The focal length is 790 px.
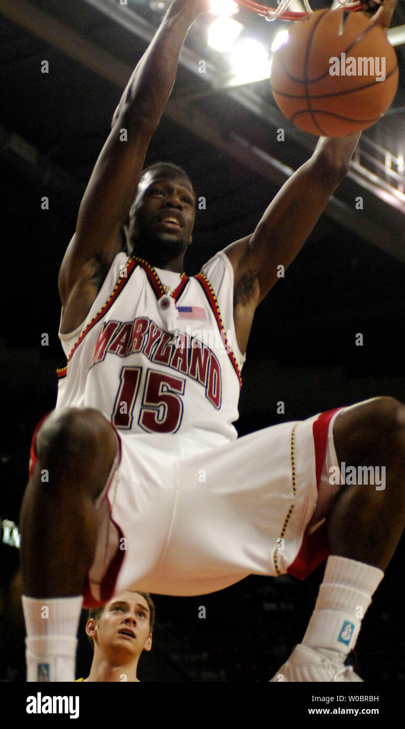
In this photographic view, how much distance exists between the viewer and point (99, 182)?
6.93 feet

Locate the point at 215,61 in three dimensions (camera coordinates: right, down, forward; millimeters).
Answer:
(79, -1834, 4785)

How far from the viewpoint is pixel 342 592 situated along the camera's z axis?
1.55m

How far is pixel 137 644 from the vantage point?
280 cm

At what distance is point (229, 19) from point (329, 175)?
8.71 feet

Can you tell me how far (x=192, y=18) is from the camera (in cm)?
232

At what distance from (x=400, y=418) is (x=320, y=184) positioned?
1.01 meters

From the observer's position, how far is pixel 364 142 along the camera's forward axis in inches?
217

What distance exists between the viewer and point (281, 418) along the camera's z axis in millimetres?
8461

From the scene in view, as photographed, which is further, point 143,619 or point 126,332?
point 143,619

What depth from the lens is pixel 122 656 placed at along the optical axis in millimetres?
2773

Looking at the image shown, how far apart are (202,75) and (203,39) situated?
221 millimetres

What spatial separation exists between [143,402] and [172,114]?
3575 millimetres

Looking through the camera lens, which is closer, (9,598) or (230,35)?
(230,35)

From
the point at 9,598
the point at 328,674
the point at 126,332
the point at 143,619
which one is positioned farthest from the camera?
the point at 9,598

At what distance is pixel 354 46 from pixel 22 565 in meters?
1.54

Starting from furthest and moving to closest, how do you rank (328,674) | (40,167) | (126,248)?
(40,167) > (126,248) > (328,674)

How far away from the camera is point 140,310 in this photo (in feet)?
6.75

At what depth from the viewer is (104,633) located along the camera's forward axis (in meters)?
2.84

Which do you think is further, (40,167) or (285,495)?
(40,167)

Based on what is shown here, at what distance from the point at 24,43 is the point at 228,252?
3.05 meters

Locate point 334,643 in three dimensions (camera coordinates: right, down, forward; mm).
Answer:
(253, 537, 1519)

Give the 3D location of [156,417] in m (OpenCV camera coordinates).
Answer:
(-0.11, 0.13, 1.87)
